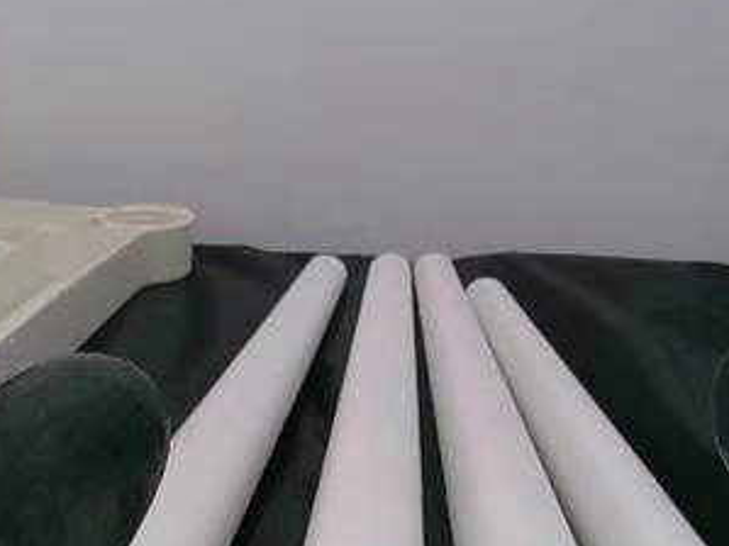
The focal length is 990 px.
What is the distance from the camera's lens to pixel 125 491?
85 mm

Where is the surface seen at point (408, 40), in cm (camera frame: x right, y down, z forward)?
(2.6, -13.9, 59.2)

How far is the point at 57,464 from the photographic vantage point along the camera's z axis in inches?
2.93

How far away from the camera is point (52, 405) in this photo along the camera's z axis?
81mm

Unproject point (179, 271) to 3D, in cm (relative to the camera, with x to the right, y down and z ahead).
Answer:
(-9.6, -0.1, 51.0)

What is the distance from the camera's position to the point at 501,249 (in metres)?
0.624

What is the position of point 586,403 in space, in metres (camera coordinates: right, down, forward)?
(0.068, 0.040, 0.302)

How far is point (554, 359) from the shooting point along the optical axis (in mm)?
347

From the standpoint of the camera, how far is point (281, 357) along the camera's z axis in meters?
0.330

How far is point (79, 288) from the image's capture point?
0.406m

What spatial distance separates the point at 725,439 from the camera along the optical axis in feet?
0.331

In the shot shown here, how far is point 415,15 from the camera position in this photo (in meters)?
0.587
